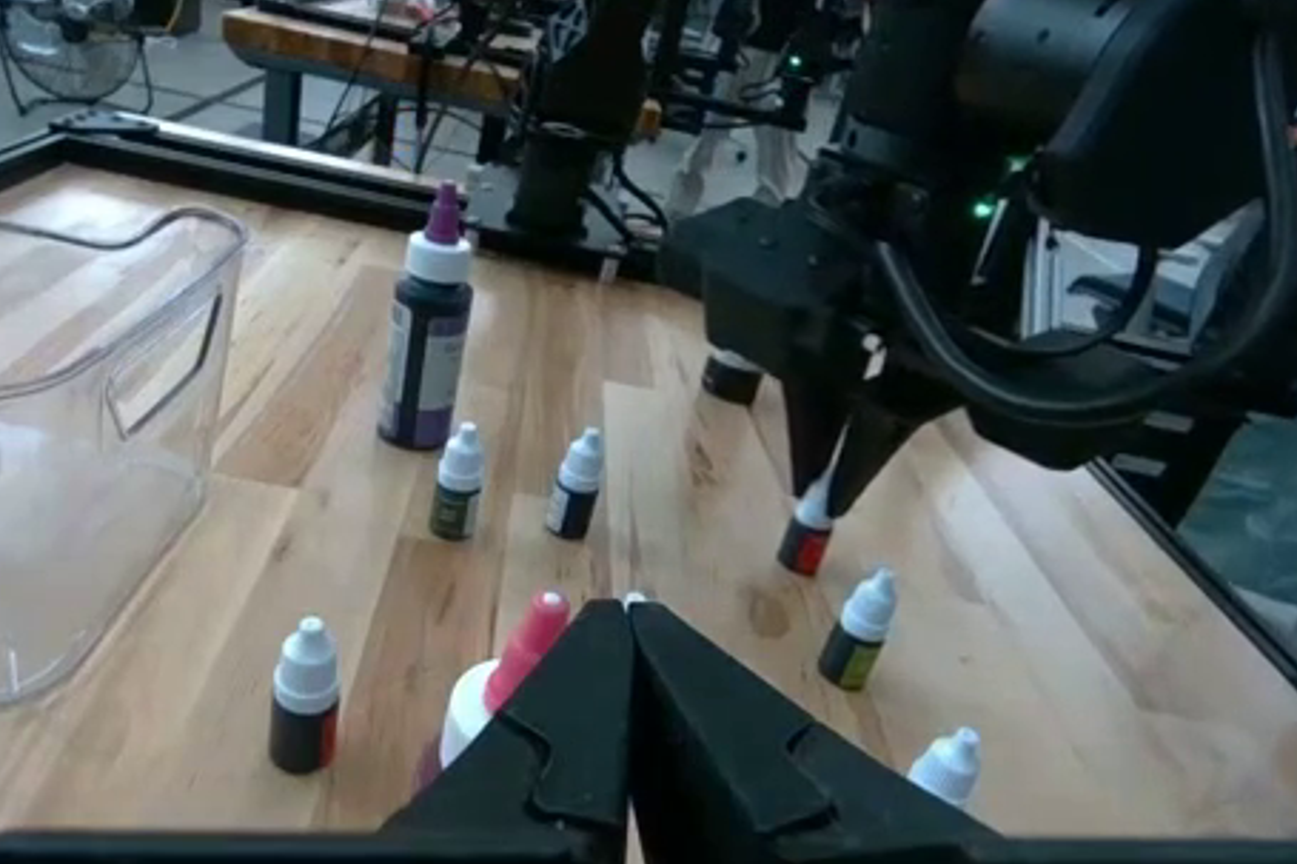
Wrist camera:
Operator: is the white cap at pixel 309,651 down or up from the small bottle at pixel 582,469 in the photo? one word answer
Robot: down
Operator: Against the small bottle at pixel 582,469, is the white cap at pixel 309,651 positioned right or left in this shot?
Robot: left
Operator: Would carrying the white cap at pixel 309,651 to the small bottle at pixel 582,469 move it farther from the camera or closer to the camera?
Robot: farther
